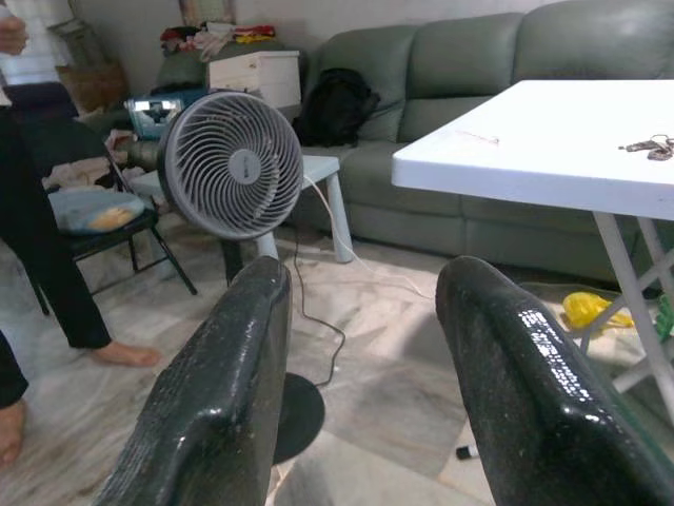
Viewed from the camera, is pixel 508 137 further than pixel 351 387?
No

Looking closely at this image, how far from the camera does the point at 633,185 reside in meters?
0.44

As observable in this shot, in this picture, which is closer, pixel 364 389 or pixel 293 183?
pixel 293 183

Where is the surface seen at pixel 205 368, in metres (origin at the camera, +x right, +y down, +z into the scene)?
(-0.019, 0.017, 0.061)

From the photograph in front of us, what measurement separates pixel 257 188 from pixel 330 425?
631 millimetres

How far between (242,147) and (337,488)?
2.371ft

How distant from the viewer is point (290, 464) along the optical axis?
0.97m

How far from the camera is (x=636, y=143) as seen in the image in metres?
0.53

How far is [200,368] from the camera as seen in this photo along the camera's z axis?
61mm

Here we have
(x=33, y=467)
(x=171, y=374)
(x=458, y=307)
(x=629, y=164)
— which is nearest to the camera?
(x=171, y=374)

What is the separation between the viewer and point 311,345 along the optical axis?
1337 millimetres

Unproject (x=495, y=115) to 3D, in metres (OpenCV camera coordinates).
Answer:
(0.288, -0.239, 0.774)

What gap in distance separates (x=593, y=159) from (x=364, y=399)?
2.732ft

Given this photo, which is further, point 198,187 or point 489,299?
point 198,187

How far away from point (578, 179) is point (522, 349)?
473 millimetres

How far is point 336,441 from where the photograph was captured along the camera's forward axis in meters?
1.01

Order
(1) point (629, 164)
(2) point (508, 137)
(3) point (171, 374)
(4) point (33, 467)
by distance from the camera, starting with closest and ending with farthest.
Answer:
1. (3) point (171, 374)
2. (1) point (629, 164)
3. (2) point (508, 137)
4. (4) point (33, 467)

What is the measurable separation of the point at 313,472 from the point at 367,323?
1.810ft

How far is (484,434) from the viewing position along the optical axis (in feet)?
0.25

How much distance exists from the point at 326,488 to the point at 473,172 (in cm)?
73.9

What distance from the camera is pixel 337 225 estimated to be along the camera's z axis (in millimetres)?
1728

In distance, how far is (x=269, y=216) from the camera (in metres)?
0.78

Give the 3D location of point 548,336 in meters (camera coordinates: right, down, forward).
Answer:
(0.032, 0.013, 0.064)
